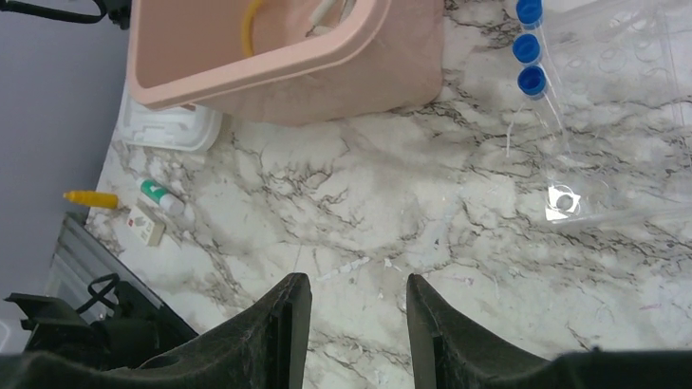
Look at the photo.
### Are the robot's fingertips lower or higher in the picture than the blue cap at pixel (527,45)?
lower

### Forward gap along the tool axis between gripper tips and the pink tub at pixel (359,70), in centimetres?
about 14.6 cm

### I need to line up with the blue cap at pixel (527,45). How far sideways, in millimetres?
right: 86 mm

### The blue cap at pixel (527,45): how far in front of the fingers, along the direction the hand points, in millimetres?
about 127 mm

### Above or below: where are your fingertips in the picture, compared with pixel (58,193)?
below

